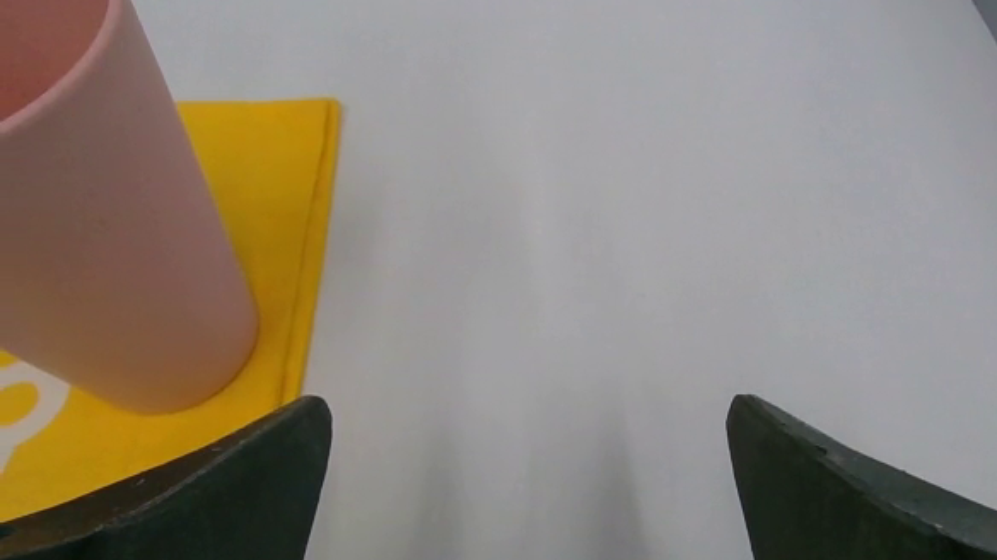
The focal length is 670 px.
Tell me whether the yellow cloth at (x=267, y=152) is left or right of the end effector.
I'm going with left.
How far is the yellow cloth beyond where the jaws currently end, along the gripper axis?
About 163 millimeters.
